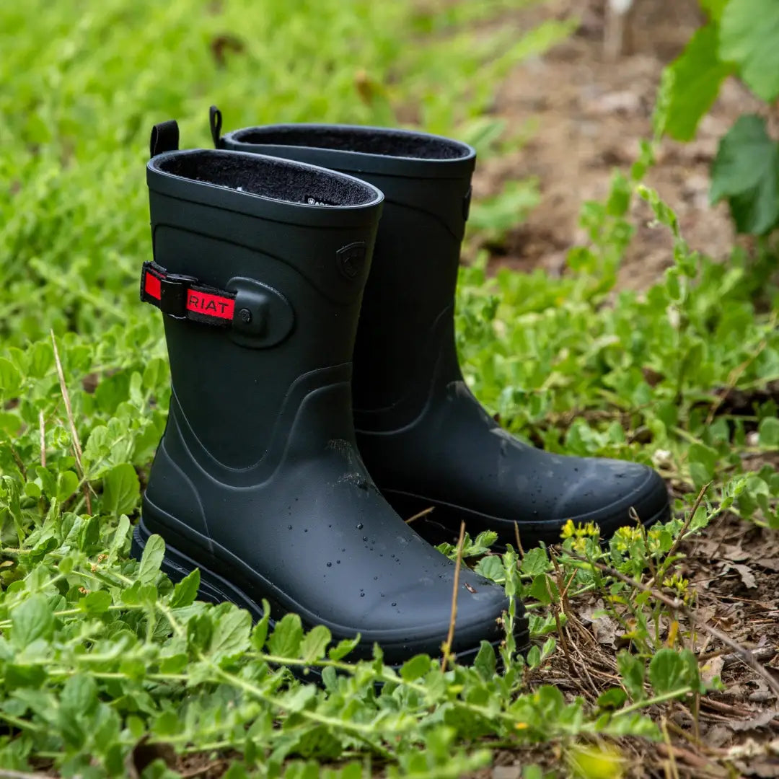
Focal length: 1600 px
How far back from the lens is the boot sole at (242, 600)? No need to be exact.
39 inches
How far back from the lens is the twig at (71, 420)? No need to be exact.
42 inches
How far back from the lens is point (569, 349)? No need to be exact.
55 inches
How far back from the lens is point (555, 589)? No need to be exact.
39 inches
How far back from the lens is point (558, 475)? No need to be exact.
44 inches
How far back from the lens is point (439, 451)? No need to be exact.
44 inches
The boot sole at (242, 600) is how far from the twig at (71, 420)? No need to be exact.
7 inches
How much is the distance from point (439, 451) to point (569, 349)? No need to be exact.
13 inches
